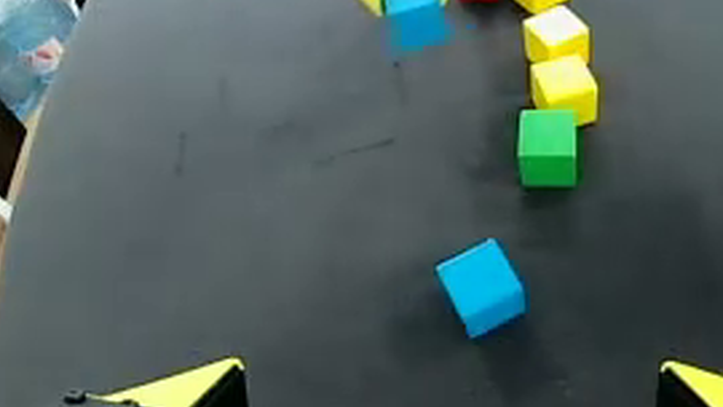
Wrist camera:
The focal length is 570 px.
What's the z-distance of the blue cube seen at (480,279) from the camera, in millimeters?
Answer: approximately 250 mm
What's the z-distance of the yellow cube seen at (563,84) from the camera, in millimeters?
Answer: approximately 307 mm
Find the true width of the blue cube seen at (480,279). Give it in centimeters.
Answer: approximately 3.1 cm
